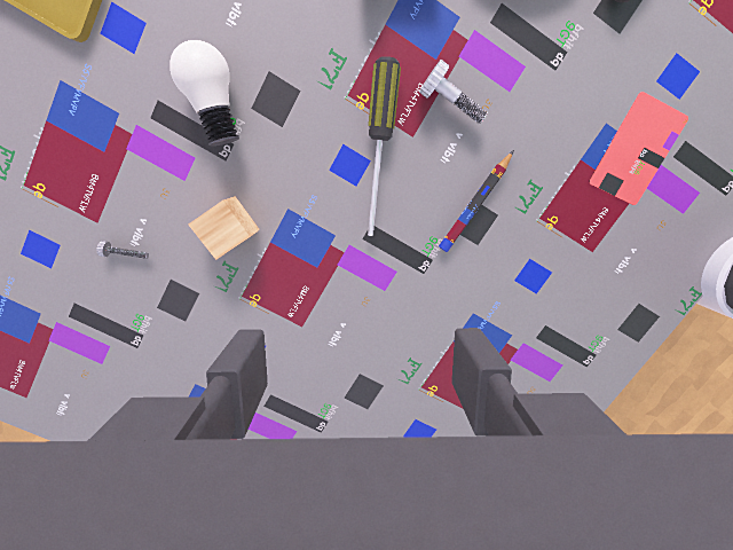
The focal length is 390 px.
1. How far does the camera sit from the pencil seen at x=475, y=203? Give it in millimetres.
353 mm
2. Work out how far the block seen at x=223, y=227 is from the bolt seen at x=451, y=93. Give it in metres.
0.218 m
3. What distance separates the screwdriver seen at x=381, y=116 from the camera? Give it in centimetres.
31.9 cm
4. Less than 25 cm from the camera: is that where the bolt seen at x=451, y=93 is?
no
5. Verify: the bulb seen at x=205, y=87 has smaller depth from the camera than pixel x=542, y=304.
yes
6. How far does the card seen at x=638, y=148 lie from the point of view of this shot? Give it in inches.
13.9 in
